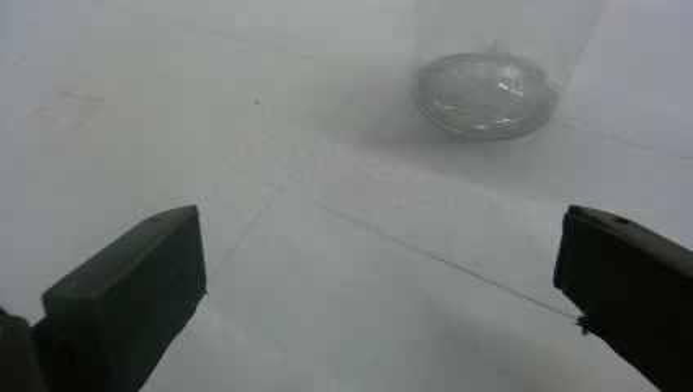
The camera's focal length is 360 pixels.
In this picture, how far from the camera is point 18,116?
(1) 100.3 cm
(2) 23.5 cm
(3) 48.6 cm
2

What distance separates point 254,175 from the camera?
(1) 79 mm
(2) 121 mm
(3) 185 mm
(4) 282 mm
3

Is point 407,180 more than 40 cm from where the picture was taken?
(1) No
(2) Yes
1

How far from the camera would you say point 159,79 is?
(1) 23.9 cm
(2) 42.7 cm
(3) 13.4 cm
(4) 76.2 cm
1

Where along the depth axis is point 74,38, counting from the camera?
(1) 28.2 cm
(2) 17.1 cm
1

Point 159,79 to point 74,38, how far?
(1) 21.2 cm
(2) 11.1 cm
2

